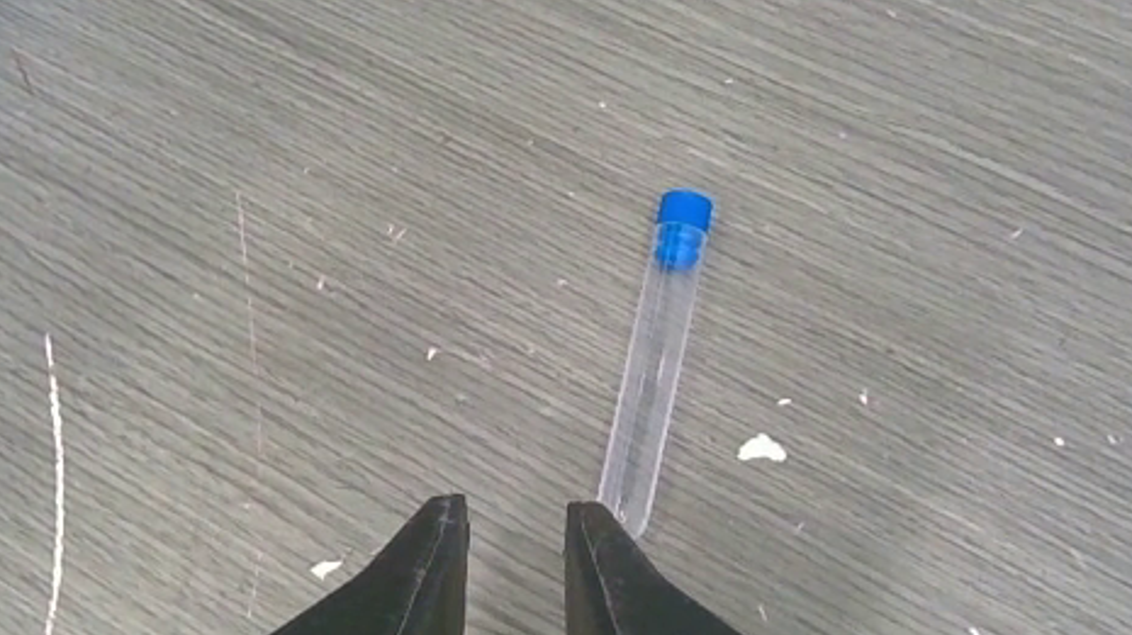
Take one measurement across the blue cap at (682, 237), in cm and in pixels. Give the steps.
True size ≈ 1.8 cm
Endpoints: (680, 267), (687, 190)
Size in the image = √((687 - 680)² + (267 - 190)²) = 77 px
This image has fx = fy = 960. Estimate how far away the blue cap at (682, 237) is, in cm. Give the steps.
Depth = focal length × true size / size in the image = 960 × 1.8 / 77 = 22.4 cm
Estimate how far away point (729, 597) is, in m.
0.218
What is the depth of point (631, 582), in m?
0.105
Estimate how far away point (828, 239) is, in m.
0.234
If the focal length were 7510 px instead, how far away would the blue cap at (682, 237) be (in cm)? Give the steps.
Depth = focal length × true size / size in the image = 7510 × 1.8 / 77 = 175.6 cm
